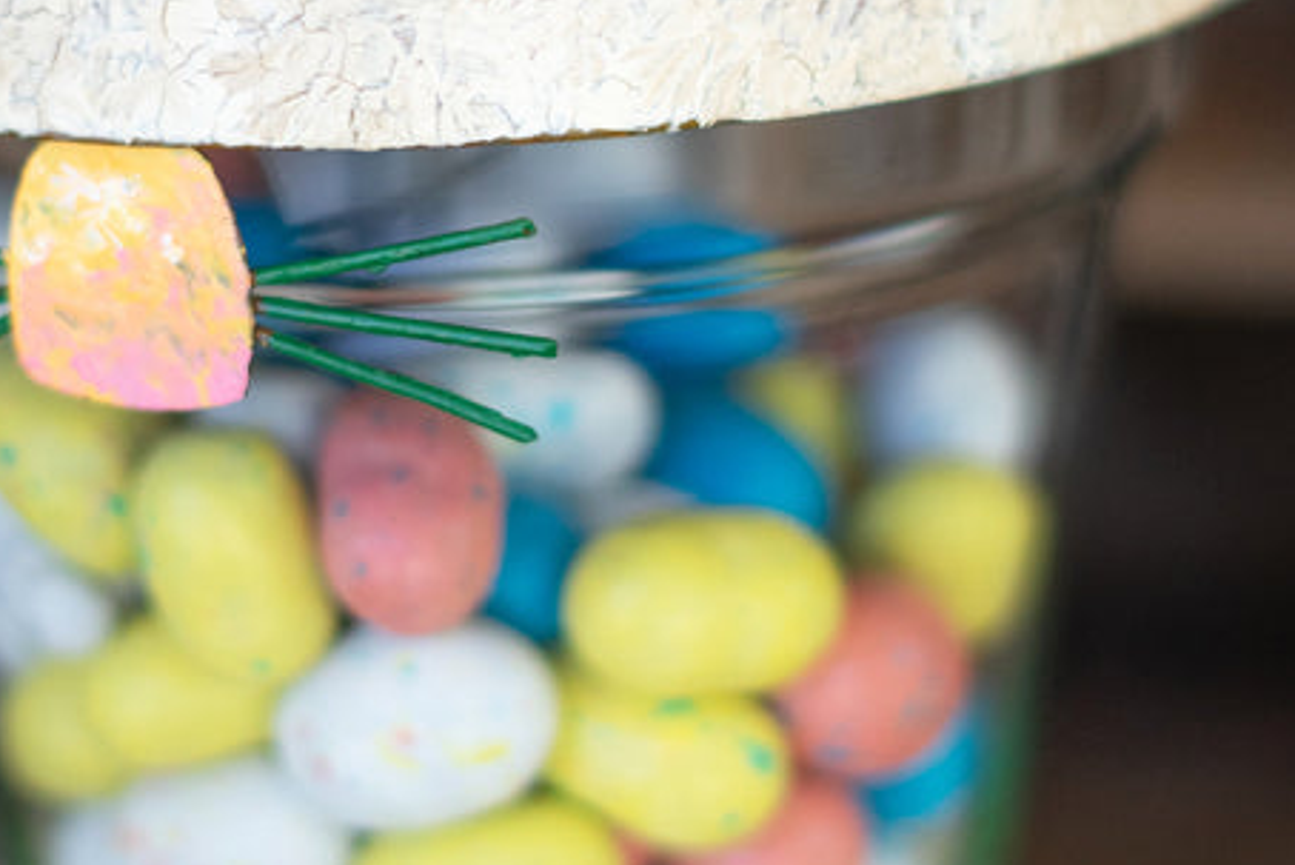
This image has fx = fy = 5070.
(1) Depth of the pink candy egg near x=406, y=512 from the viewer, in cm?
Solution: Maybe 44.9 centimeters.
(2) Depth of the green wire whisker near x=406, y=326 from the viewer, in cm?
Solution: Maybe 43.5 centimeters.
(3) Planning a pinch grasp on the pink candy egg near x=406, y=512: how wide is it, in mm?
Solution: Close to 16 millimeters.
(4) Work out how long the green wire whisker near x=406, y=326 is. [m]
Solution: I make the green wire whisker near x=406, y=326 about 0.026 meters.
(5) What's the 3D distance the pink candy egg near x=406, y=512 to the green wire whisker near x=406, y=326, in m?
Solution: approx 0.022 meters
